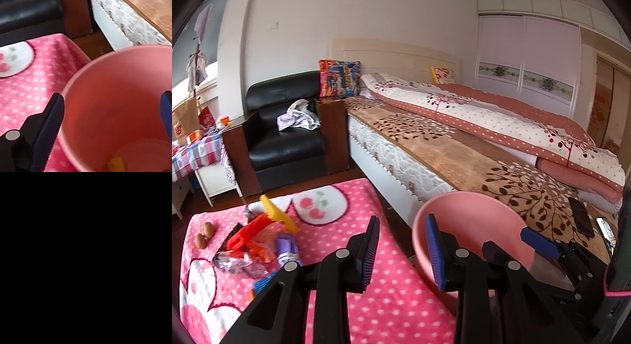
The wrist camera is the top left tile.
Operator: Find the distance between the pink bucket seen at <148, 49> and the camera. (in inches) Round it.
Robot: about 11 in
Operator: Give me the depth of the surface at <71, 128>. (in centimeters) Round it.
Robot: about 24 cm
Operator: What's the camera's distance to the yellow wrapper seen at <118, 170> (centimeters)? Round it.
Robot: about 36 cm
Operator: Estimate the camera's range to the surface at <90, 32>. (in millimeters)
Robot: about 1360 mm
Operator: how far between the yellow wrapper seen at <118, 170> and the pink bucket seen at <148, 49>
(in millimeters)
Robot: about 233 mm
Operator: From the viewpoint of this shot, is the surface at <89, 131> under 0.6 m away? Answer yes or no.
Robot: yes
